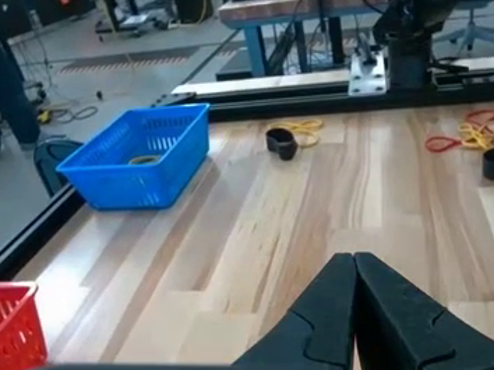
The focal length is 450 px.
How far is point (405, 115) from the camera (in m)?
0.575
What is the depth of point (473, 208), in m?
0.390
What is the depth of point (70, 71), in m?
4.380
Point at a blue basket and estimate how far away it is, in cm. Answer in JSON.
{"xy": [162, 131], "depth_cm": 56.1}
